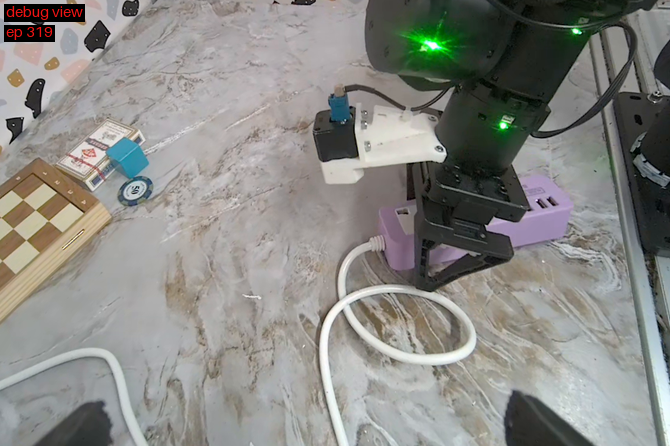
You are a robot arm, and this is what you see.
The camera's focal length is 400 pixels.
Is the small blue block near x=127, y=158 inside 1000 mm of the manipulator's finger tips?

yes

